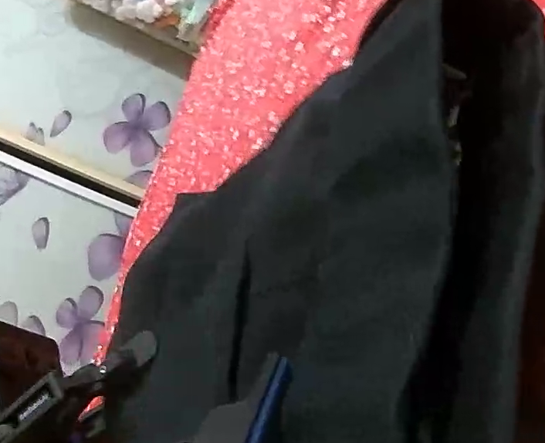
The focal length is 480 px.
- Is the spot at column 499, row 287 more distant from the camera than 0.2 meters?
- no
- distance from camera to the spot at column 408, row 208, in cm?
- about 11.6 centimeters
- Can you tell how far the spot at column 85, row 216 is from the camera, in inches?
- about 73.0 inches
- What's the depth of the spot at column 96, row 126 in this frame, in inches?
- about 77.8 inches
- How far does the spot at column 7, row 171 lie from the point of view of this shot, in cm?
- about 172.4 centimeters
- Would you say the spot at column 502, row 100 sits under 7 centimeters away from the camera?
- no
